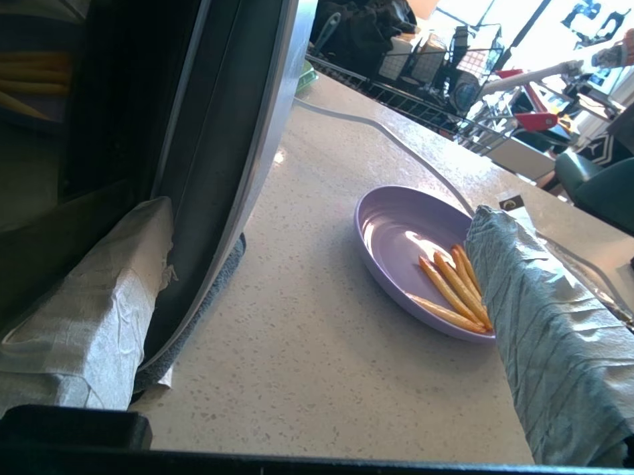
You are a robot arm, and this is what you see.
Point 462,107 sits 1144 mm from the camera.
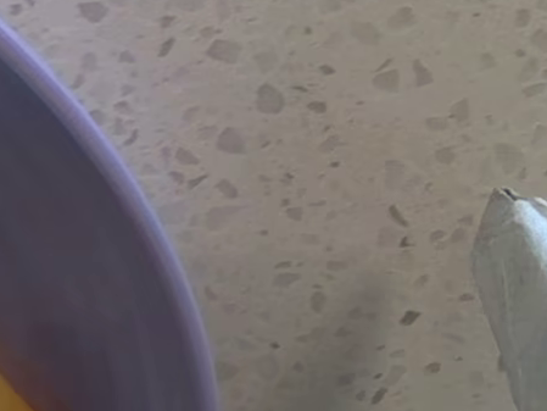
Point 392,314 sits 153 mm from the camera.
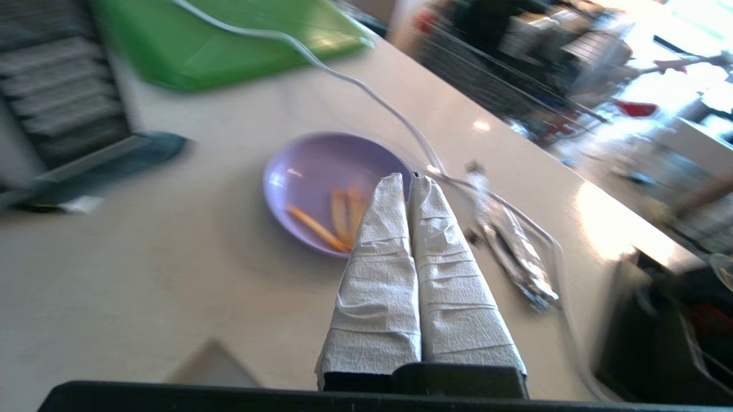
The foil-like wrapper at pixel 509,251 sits 508 mm from the camera.
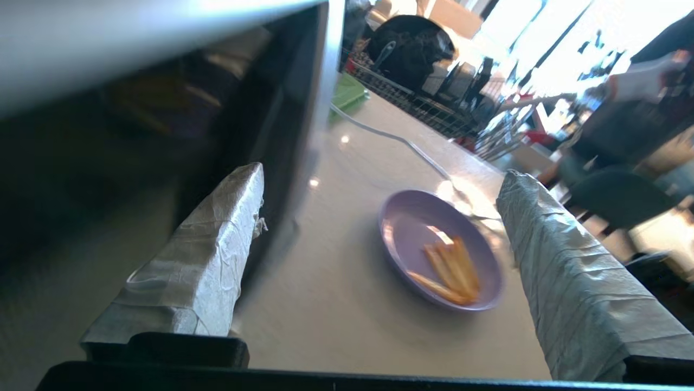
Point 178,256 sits 82 mm from the camera.
